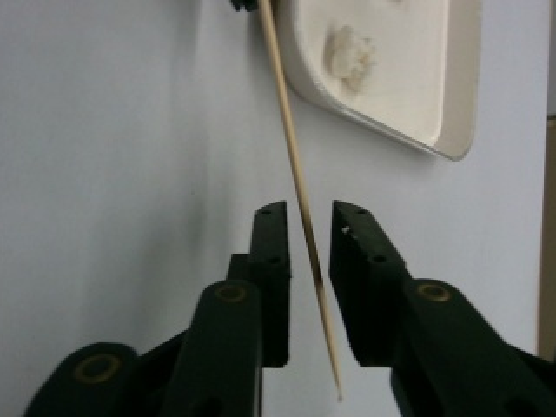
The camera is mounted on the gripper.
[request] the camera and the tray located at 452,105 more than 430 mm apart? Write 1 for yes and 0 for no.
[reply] 0
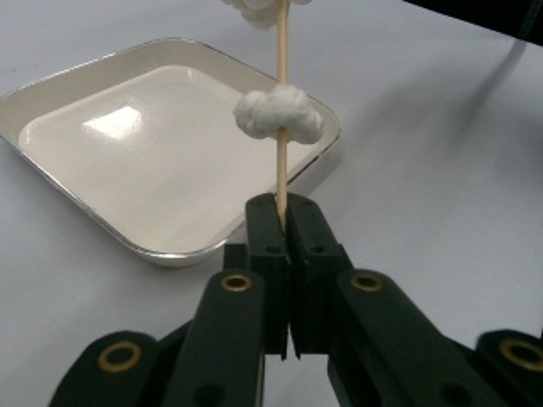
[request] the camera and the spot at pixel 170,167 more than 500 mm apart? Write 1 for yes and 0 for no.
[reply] 0
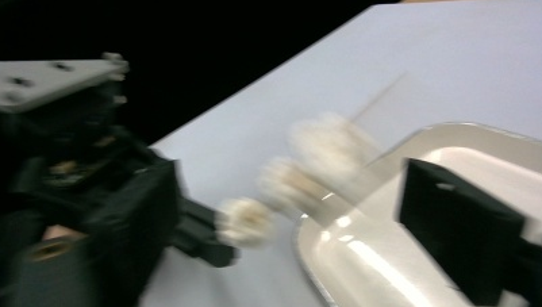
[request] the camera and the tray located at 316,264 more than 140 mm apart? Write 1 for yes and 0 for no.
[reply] 1
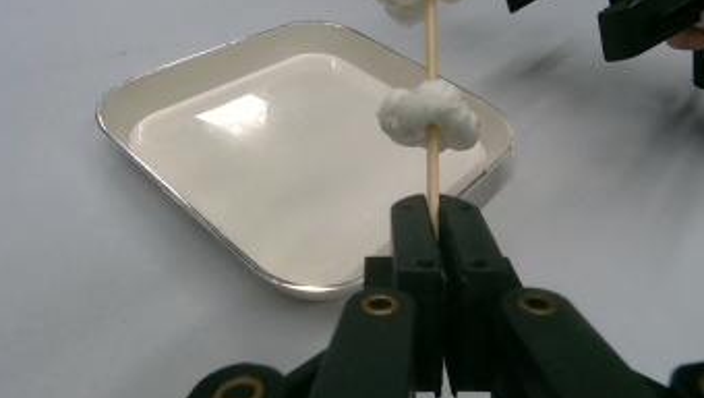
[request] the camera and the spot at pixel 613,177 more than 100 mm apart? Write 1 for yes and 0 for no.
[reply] 1
